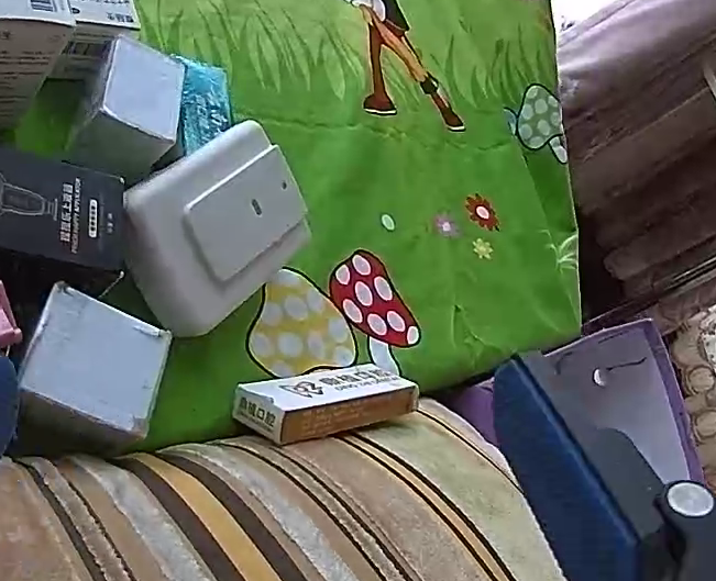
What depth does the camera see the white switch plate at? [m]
0.260
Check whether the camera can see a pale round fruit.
Nope.
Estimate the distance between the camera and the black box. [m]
0.193
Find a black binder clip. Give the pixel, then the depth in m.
Not in the image.
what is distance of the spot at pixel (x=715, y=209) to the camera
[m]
1.642
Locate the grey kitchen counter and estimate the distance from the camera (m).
No grey kitchen counter in this image.
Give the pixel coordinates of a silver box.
(x=94, y=370)
